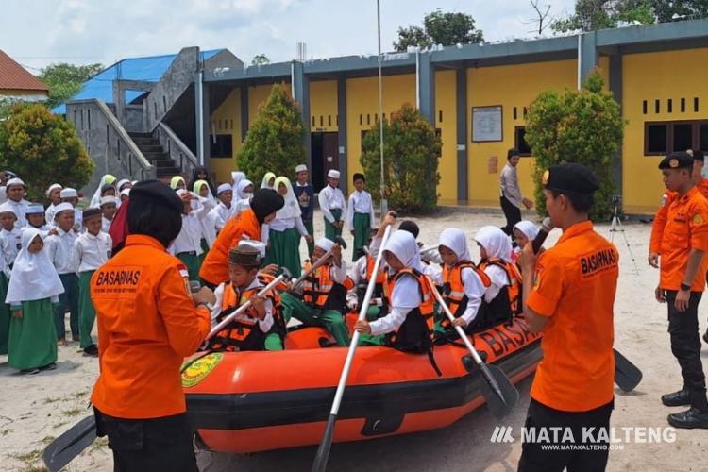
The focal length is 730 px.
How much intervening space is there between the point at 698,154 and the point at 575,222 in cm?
364

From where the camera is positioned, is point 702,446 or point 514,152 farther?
point 514,152

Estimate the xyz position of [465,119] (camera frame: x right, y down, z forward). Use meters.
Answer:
(2.85, -2.97, 18.73)

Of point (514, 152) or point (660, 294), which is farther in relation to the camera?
point (514, 152)

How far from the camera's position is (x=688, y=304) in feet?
15.8

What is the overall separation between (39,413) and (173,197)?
11.7ft

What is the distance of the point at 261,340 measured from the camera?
16.2 feet

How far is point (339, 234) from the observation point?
11969 mm

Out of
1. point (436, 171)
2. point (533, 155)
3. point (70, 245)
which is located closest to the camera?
point (70, 245)

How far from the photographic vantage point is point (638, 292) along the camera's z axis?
8.90 metres

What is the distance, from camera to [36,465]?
15.6ft

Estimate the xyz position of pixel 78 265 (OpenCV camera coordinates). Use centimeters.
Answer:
(-274, 30, 732)

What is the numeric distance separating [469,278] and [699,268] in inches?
59.4

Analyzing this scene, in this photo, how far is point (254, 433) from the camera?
421 centimetres

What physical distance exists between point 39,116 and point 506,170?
10456 millimetres

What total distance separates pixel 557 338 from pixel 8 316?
6055 mm

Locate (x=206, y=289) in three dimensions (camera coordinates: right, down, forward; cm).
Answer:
(-64, 23, 320)

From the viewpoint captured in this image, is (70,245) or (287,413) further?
(70,245)

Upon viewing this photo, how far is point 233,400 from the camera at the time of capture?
13.6 ft

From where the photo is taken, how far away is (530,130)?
14734mm

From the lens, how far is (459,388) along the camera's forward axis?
15.4ft

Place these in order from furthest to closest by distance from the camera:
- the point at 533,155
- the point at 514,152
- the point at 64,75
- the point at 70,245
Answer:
the point at 64,75 → the point at 533,155 → the point at 514,152 → the point at 70,245

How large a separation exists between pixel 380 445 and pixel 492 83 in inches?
574
